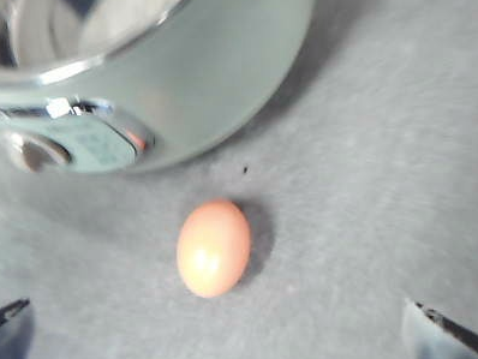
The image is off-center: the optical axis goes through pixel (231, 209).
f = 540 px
### what's the x/y/z offset of the egg from the fingertips in inches? camera axes: x forward, y right, z down
7.0, -0.4, -0.4

